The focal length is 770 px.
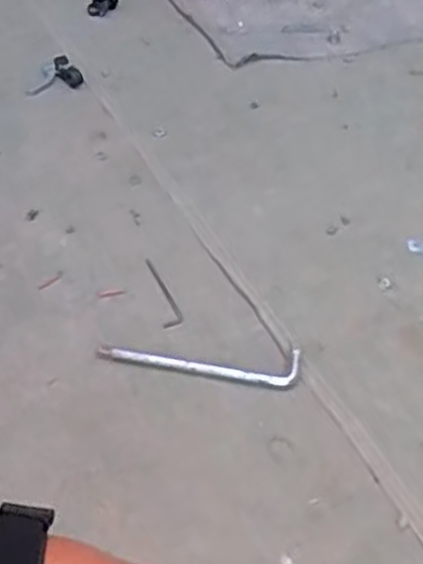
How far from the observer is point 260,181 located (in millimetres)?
1165

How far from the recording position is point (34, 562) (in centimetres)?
28.1

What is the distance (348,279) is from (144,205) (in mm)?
298

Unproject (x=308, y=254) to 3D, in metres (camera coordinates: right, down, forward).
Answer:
(0.135, -0.040, 1.102)

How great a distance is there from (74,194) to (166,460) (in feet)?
1.314

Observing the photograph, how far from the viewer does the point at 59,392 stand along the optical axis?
909 millimetres

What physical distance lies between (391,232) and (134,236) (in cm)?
37.9

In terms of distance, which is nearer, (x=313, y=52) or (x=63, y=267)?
(x=63, y=267)

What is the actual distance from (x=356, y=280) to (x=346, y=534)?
0.349 meters

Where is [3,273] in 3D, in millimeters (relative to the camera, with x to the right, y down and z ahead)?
(-269, -11, 988)

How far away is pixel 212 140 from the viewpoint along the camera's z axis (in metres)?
1.198

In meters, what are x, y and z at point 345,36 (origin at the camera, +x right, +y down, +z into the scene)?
(0.251, -0.462, 1.439)

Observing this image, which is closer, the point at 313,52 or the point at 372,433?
the point at 372,433

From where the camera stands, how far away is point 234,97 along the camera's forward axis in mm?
1271

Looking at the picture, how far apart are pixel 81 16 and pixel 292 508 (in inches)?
35.75

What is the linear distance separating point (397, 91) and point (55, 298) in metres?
0.736

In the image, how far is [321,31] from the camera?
4.709ft

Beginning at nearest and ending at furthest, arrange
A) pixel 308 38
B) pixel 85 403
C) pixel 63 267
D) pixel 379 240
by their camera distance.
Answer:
pixel 85 403
pixel 63 267
pixel 379 240
pixel 308 38

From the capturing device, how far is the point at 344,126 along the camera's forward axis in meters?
1.272

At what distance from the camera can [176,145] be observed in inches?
46.62

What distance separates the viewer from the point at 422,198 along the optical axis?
120.7 centimetres

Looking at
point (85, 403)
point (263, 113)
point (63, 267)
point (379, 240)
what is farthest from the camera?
point (263, 113)

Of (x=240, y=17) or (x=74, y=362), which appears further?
(x=240, y=17)
